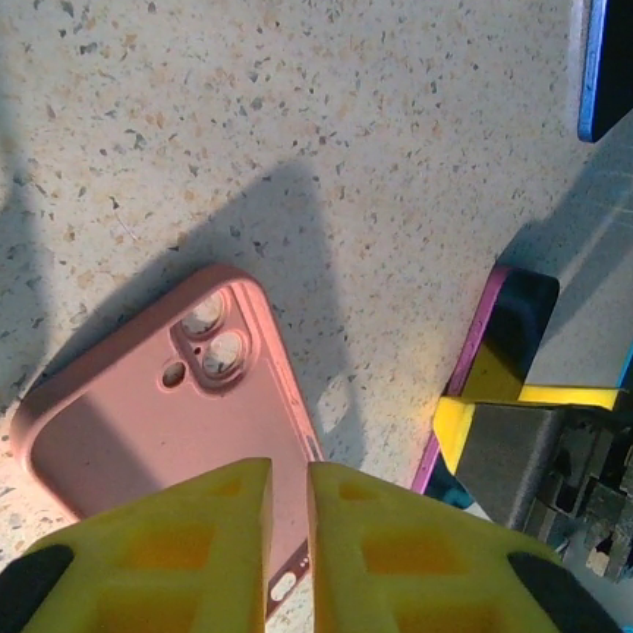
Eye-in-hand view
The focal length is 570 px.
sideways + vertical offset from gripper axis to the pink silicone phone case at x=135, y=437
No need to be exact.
4 centimeters to the left / 4 centimeters down.
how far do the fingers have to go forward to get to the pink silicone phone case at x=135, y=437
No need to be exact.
5 centimeters.
